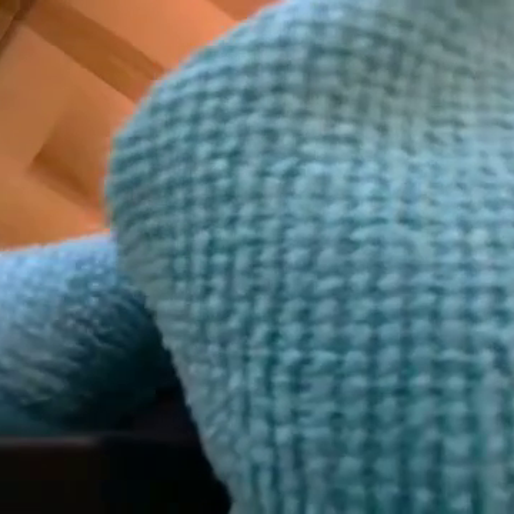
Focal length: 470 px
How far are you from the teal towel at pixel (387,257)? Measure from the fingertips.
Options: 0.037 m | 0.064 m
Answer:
0.064 m
